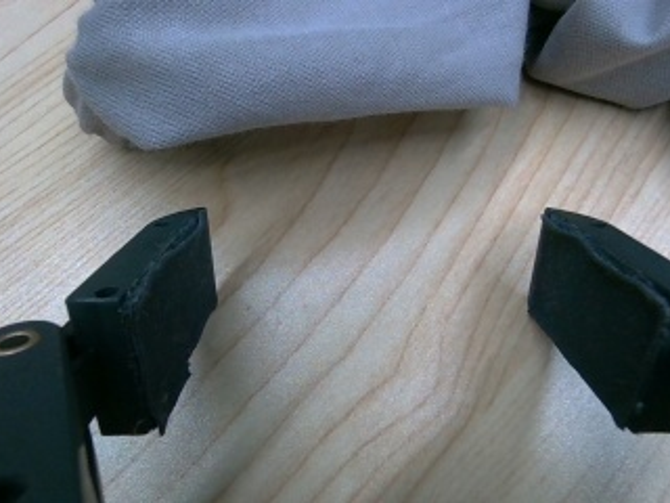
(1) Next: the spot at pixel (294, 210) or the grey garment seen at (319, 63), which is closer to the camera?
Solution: I'd say the grey garment seen at (319, 63).
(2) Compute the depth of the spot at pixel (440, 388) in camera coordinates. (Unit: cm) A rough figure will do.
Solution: It's about 10 cm away.
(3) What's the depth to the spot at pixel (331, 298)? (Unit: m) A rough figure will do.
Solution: It's 0.11 m away.
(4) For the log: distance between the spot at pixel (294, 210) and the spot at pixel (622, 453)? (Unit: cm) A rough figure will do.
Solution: approx 9 cm
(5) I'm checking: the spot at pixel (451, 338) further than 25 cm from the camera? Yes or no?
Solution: no
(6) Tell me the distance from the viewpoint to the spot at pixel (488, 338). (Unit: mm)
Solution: That's 104 mm.
